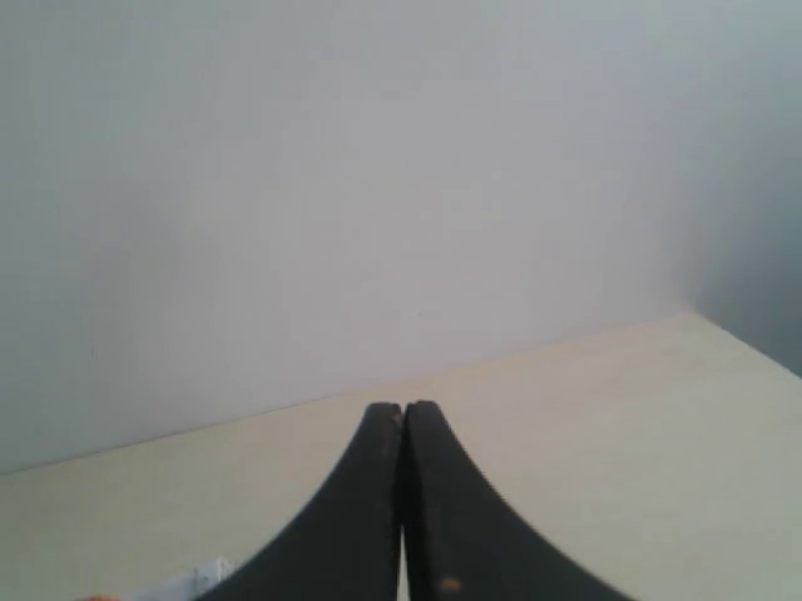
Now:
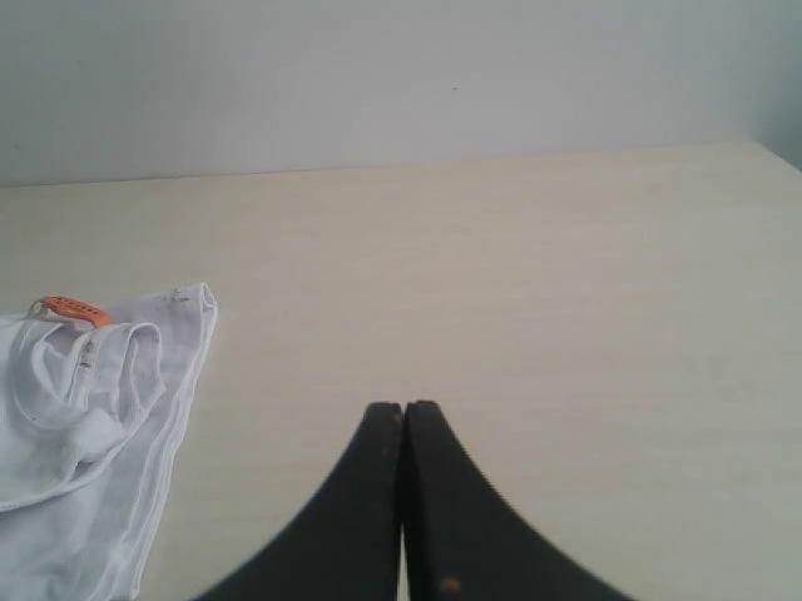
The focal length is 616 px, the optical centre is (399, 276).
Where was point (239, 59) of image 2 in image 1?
[235, 329]
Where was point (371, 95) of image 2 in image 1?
[352, 336]
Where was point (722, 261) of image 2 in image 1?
[686, 451]
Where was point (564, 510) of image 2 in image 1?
out of view
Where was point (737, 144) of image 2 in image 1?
[681, 318]
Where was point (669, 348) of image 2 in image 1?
[653, 559]
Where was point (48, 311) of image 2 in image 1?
out of view
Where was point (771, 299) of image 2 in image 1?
[735, 488]
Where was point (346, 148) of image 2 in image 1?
[337, 382]
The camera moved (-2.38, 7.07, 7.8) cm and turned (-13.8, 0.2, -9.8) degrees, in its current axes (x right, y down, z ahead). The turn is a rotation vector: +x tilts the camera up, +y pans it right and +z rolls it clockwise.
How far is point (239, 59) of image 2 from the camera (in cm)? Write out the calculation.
In image 1: (235, 329)
Lens distortion: small
With the camera's turn undone = (235, 329) rotated by (13.8, -0.2, 9.8) degrees = (237, 151)
Parallax in y = 151 - 59 = 92 px
Pixels from centre = 151 - 276 = -125 px
Depth = (focal length * move down - pixels from centre * move ahead) / parallax = (616 * 7.07 - (-125) * 7.8) / 92 = (4355.12 - (-975)) / 92 = 5330.12 / 92 = 57.9 cm
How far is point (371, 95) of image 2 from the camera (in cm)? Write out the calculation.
In image 1: (352, 336)
Lens distortion: small
With the camera's turn undone = (352, 336) rotated by (13.8, -0.2, 9.8) degrees = (353, 178)
Parallax in y = 178 - 95 = 83 px
Pixels from centre = 178 - 276 = -98 px
Depth = (focal length * move down - pixels from centre * move ahead) / parallax = (616 * 7.07 - (-98) * 7.8) / 83 = (4355.12 - (-764.4)) / 83 = 5119.52 / 83 = 61.7 cm
